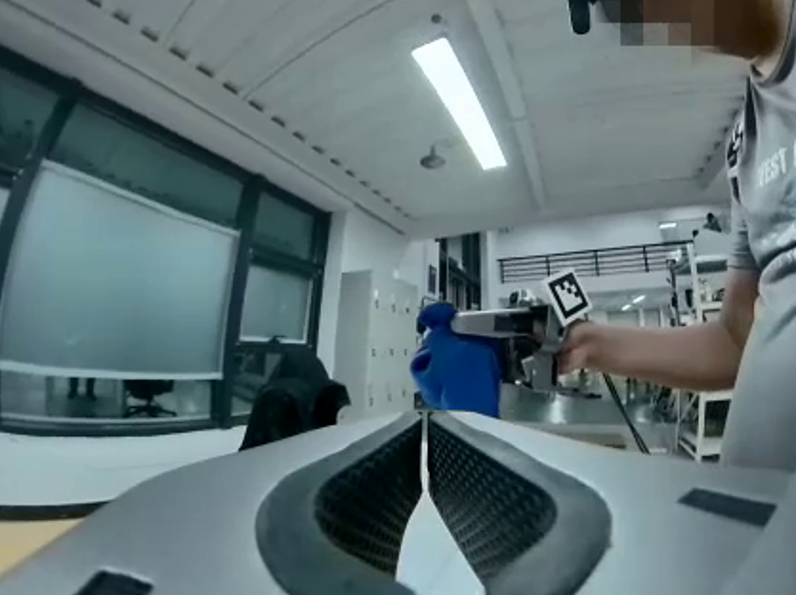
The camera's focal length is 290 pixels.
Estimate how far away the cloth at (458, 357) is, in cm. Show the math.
Actual size ≈ 10.2 cm
Endpoints: (416, 352), (501, 363)
Apparent size = √((501 − 416)² + (363 − 352)²) = 86 px
Distance from the camera = focal length × actual size / apparent size = 290 × 10.2 / 86 = 34.4 cm
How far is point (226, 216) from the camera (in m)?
2.290
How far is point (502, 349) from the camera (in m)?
0.356
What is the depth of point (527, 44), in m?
1.474
